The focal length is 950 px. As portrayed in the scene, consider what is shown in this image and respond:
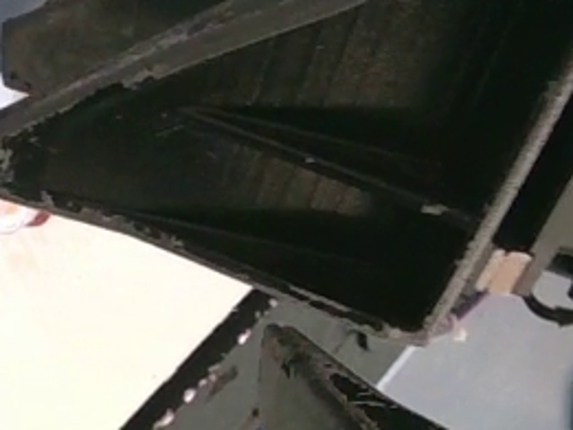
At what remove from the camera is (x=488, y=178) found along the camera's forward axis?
154 millimetres

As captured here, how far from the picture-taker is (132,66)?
14.8 cm

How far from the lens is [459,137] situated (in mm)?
161

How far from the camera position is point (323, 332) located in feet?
1.40

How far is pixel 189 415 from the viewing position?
0.36 m

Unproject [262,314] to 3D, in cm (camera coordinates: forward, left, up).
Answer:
(38.0, 1.1, -4.0)

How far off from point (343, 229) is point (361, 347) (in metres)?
0.30

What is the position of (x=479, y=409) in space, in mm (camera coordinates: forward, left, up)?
(658, -123, -129)

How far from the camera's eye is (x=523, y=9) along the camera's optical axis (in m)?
0.15

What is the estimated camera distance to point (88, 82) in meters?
0.15

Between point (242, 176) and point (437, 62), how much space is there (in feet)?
0.12

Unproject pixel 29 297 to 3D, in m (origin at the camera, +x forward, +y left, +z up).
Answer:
(0.266, 0.075, -0.024)

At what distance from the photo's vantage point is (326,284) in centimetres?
16.3

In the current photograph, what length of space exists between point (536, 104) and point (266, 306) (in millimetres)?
245

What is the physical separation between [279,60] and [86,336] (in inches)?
6.63

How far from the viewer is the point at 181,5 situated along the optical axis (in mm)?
192
